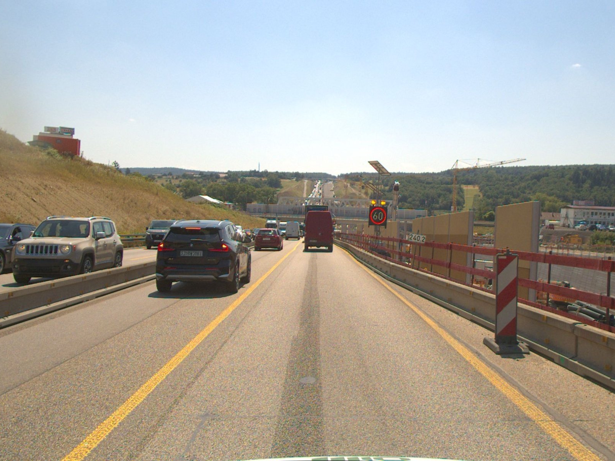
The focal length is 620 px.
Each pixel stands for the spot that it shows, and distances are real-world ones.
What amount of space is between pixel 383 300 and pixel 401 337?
442cm

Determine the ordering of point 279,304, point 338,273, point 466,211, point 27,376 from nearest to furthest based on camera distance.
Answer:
1. point 27,376
2. point 279,304
3. point 338,273
4. point 466,211

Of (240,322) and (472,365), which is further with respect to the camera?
(240,322)

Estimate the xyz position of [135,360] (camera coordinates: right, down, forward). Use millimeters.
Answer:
(-1965, 1413, 7176)

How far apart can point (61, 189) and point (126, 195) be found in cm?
2184

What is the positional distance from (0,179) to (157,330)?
41.7 meters

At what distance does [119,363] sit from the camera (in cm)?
694

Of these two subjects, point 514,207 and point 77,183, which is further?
point 77,183

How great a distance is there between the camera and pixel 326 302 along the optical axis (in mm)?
12811

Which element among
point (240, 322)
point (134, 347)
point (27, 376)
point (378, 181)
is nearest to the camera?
point (27, 376)

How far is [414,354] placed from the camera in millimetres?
7635

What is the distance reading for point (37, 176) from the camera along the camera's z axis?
53.8 meters

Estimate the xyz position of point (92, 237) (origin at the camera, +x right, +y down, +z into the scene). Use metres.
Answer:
(-6.27, 0.19, 18.30)

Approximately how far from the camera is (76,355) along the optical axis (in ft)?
24.4

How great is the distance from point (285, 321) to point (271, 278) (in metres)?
8.44

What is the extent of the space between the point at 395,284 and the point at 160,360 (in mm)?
10888

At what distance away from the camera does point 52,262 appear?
16.1 m

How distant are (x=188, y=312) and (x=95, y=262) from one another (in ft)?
22.2

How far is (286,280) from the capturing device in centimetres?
1815

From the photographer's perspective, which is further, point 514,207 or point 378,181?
point 378,181

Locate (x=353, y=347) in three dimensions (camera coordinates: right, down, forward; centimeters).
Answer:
(59, 144, 804)

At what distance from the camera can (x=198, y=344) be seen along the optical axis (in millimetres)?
8071

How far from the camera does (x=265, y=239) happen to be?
134 feet
